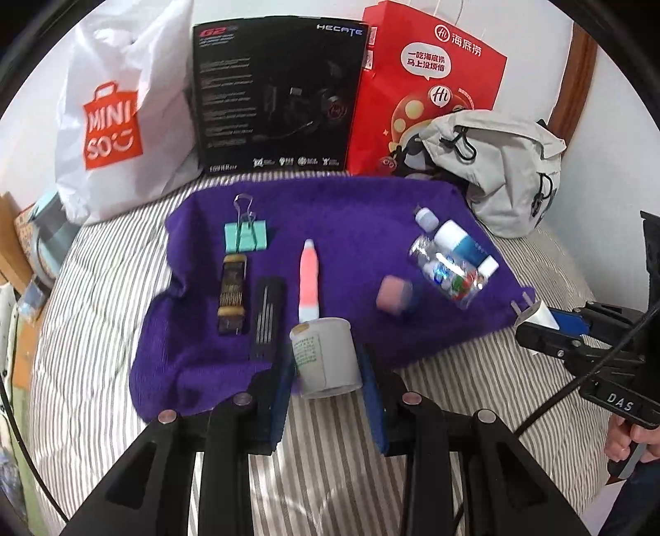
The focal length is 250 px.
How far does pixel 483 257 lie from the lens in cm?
22.6

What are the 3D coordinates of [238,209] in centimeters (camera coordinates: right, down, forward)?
(-9.6, -8.4, 25.8)

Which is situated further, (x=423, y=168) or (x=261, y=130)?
(x=423, y=168)

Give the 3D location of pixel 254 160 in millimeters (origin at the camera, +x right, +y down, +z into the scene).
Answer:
(-100, -177, 315)

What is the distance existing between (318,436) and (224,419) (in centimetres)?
11.4

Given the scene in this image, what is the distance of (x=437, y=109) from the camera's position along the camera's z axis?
26.0 centimetres

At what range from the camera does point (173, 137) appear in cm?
23.3

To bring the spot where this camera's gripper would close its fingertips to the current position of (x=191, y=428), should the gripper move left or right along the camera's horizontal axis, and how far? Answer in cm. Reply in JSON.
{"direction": "left", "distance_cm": 4.4}

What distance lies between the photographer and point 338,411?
168 mm

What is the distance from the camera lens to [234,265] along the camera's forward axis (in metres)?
0.22

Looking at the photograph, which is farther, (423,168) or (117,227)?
(423,168)

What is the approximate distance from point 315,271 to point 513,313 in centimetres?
19.1

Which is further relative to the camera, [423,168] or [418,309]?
[423,168]

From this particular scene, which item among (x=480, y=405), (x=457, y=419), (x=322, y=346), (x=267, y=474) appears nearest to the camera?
(x=457, y=419)

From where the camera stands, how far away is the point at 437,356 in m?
0.20

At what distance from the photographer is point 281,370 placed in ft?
0.32

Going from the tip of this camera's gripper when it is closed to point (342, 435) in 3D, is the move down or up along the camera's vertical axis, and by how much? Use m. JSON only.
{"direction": "down", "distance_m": 0.071}

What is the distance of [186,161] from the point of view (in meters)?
0.28

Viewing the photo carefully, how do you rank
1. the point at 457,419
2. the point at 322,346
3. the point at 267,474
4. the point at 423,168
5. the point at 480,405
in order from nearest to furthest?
the point at 457,419
the point at 322,346
the point at 267,474
the point at 480,405
the point at 423,168

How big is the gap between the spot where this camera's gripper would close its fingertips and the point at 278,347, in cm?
6.0

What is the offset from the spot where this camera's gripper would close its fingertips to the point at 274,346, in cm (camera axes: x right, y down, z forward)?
(-3.7, 0.8, 4.6)

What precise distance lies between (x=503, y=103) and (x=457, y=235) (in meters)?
0.43

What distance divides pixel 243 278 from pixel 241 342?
5.7 cm

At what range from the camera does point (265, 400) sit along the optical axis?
78mm

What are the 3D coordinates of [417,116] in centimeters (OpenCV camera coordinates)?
(12.3, -22.8, 26.9)

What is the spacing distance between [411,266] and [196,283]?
0.675 feet

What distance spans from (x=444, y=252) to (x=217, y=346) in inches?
8.49
